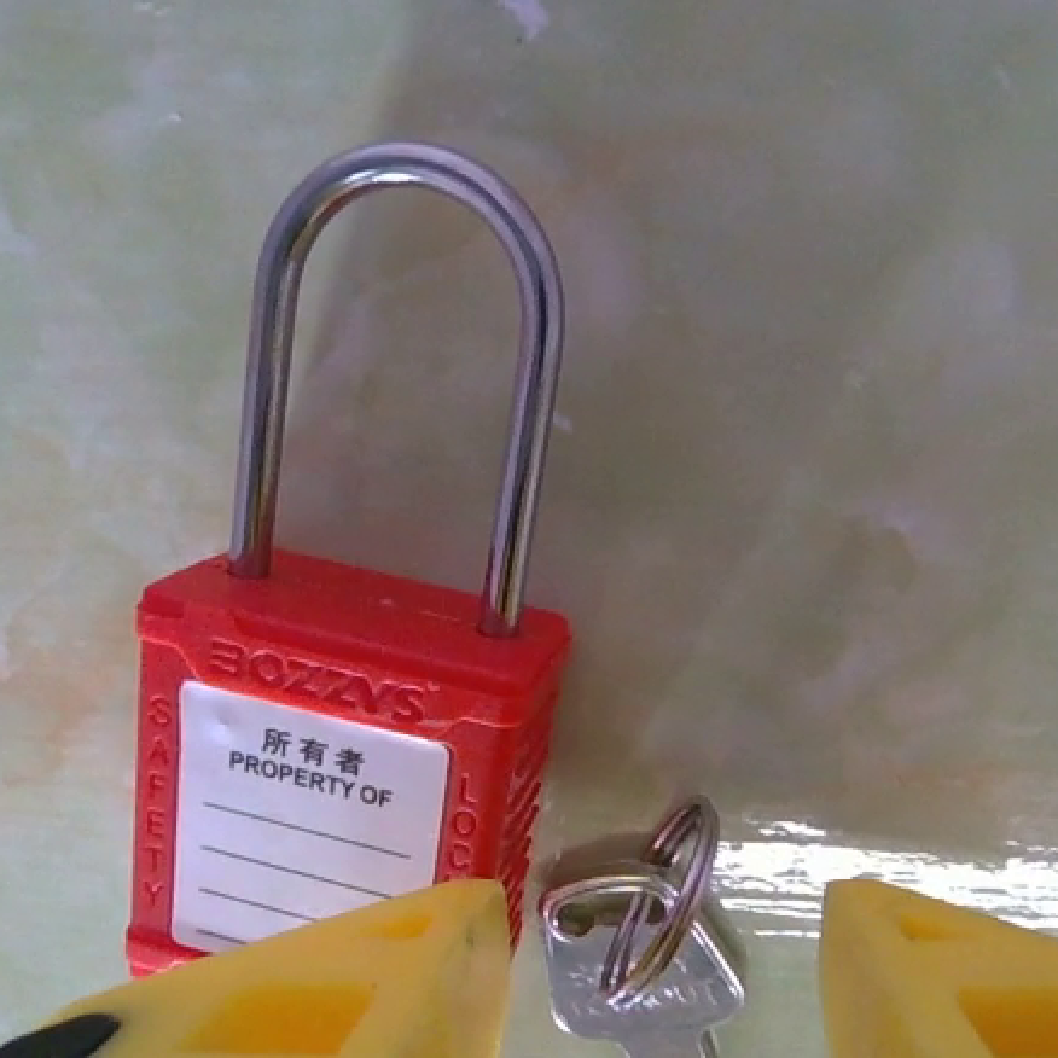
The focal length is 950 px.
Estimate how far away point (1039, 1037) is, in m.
0.072
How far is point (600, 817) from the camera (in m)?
0.109
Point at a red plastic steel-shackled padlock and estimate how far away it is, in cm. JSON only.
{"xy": [346, 725], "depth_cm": 8.8}
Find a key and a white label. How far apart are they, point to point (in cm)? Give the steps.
Key: at (663, 1027), depth ≈ 11.5 cm
White label: at (307, 812), depth ≈ 9.1 cm
Offset in the image plane ≈ 4.7 cm
Depth offset = 11.5 - 9.1 = 2.4 cm
Total distance = √(offset in the image plane² + depth offset²) = √(4.7² + 2.4²) = 5.3 cm
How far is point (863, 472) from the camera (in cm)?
9.5
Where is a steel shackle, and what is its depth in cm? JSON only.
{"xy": [385, 165], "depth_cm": 9.0}
